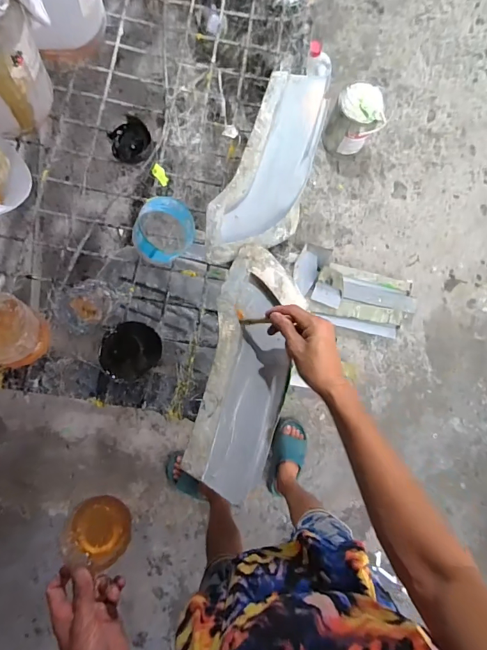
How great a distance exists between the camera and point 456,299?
59.83 inches

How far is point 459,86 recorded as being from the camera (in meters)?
1.611

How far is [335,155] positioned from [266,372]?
1.277m

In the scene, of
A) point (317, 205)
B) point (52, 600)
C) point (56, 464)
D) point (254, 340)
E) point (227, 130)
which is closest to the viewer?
point (52, 600)

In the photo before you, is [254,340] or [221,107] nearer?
[254,340]

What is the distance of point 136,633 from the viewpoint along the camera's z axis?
1.320 meters

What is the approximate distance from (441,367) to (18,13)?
1570 mm

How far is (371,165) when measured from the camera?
5.090 feet

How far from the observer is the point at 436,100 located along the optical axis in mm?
1603

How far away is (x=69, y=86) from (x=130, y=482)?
3.945 feet

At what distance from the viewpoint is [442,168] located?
156.7 cm

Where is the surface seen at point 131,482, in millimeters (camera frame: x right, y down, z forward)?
(-399, 560, 1361)

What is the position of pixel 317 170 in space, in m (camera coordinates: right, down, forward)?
(0.297, -0.616, 1.529)

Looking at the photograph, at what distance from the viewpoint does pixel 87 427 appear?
4.476ft

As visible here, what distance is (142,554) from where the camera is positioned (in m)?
1.365

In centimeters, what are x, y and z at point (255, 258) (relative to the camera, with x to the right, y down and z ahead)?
(1.9, -10.4, 60.4)

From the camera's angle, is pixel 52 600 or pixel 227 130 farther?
pixel 227 130

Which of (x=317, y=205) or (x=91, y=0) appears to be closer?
(x=91, y=0)

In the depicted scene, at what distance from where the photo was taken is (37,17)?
1.688 feet

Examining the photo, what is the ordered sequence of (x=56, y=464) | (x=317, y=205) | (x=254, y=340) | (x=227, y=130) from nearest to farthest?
(x=254, y=340)
(x=227, y=130)
(x=56, y=464)
(x=317, y=205)

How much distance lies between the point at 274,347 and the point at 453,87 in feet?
5.500

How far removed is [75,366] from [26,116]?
39.8 cm

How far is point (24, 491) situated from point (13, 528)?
4.91 inches
